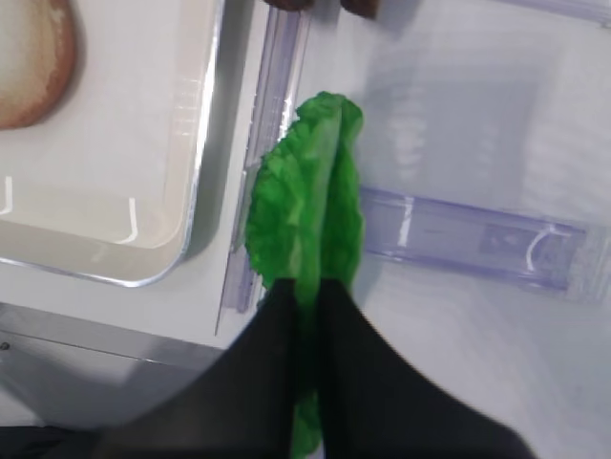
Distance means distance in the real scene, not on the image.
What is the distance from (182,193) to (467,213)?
140mm

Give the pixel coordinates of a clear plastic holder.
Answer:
(469, 239)

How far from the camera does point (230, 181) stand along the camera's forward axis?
0.231m

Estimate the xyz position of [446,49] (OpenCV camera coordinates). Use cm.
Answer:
(6.2, -7.5, 21.2)

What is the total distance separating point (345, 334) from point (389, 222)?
146 mm

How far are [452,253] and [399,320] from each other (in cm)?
4.4

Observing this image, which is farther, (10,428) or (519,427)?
(10,428)

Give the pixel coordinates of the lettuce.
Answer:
(310,206)

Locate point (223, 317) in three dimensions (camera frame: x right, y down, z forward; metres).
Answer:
(-0.045, 0.055, 0.249)

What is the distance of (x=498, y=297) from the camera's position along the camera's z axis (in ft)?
0.776

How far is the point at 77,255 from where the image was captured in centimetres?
22.8

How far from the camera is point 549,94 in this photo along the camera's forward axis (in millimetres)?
213

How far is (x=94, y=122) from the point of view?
0.227 m

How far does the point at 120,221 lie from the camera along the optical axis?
9.36 inches

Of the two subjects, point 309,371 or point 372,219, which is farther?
point 372,219

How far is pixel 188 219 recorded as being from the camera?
0.706ft

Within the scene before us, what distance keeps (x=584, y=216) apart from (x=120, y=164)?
226mm

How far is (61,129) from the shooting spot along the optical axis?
8.98 inches

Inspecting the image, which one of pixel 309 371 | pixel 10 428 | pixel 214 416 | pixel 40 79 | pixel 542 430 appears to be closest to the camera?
pixel 214 416
